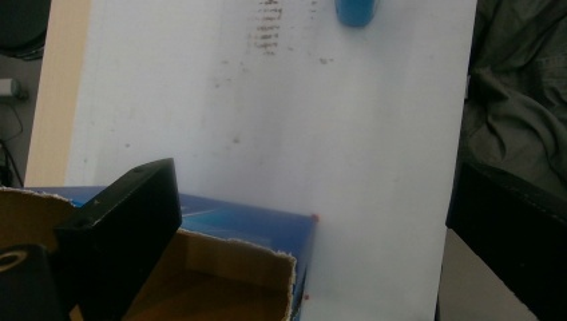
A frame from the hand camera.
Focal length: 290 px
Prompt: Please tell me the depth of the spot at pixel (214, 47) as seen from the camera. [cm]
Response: 37.8 cm or so.

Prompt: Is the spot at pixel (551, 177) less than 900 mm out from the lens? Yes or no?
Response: yes

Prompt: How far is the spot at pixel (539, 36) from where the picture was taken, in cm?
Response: Close to 41.7 cm.

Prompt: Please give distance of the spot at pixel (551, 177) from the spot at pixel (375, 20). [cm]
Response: About 32.4 cm.

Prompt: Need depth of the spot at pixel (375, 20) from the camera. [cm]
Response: It's about 34.5 cm away.

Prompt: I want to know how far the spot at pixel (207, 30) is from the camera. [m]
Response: Depth: 0.380 m.

